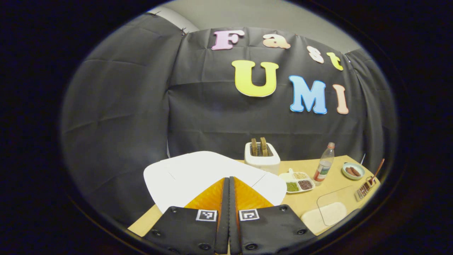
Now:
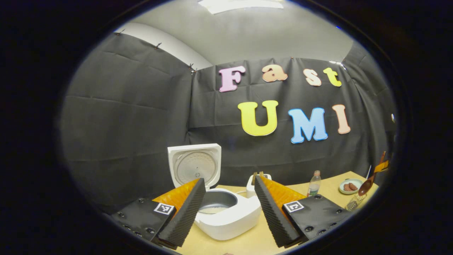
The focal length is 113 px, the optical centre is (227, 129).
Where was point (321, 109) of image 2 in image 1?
[323, 83]
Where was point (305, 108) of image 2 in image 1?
[306, 78]
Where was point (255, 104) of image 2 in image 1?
[253, 63]
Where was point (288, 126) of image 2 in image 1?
[288, 92]
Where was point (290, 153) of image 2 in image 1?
[287, 121]
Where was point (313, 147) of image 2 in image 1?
[311, 120]
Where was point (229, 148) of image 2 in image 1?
[217, 109]
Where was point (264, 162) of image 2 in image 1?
[258, 129]
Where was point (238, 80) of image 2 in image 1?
[234, 41]
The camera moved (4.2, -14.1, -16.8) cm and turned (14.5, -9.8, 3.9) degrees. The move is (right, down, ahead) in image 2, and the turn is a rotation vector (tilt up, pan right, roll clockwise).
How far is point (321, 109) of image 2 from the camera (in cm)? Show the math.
Same point in image 1: (323, 83)
Lens distortion: too large to triangulate
Estimated depth ≈ 77.3 cm
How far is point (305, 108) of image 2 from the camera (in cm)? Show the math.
Same point in image 1: (306, 78)
Lens distortion: too large to triangulate
Estimated depth ≈ 83.9 cm
